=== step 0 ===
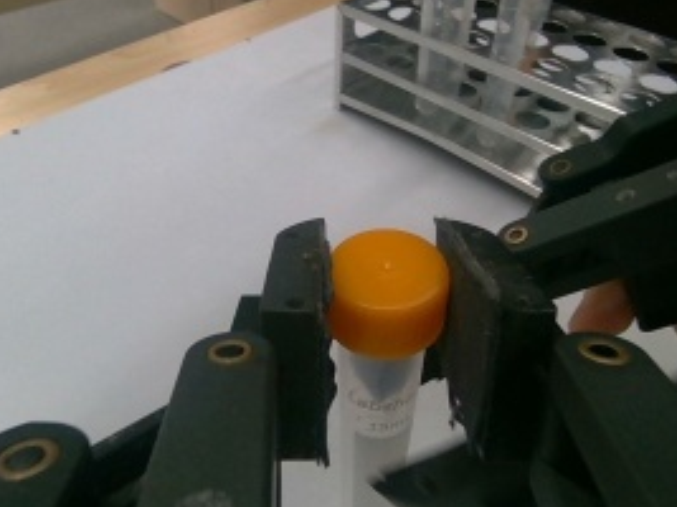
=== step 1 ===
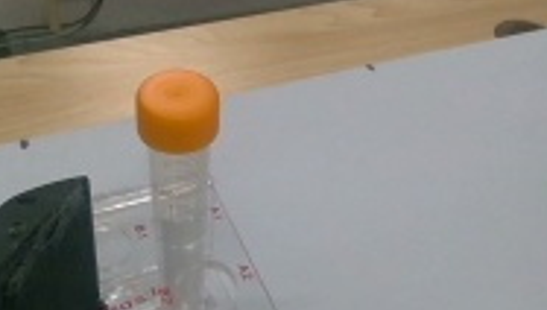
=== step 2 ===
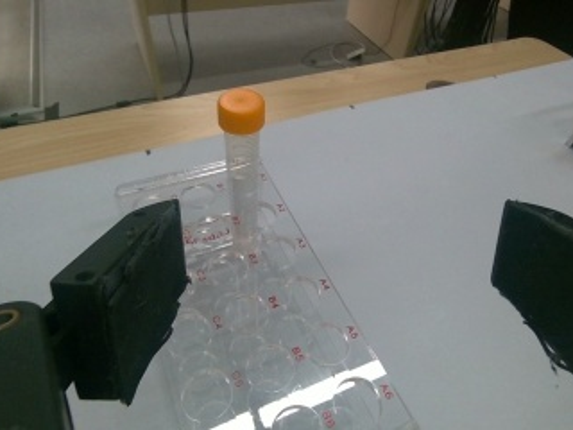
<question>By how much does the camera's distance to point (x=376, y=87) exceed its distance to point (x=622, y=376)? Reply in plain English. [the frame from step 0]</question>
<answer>12.0 inches more distance.</answer>
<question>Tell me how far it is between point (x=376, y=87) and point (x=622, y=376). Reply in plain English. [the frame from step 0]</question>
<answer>Roughly 13.0 inches.</answer>
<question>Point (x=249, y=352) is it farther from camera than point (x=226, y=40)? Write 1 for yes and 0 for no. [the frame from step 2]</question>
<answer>0</answer>
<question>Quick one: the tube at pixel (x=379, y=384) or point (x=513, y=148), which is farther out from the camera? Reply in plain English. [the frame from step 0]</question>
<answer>Point (x=513, y=148).</answer>
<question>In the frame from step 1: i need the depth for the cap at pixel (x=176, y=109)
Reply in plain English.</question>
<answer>Estimated at 6.1 inches.</answer>
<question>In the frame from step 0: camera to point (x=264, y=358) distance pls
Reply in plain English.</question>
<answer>Point (x=264, y=358) sits about 2.8 inches away.</answer>
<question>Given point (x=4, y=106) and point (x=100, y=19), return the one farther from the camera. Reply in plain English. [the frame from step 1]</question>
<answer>Point (x=100, y=19).</answer>
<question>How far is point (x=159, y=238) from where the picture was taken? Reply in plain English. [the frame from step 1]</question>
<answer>Close to 7.4 inches.</answer>
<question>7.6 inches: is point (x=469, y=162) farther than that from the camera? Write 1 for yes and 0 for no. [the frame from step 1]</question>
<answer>1</answer>
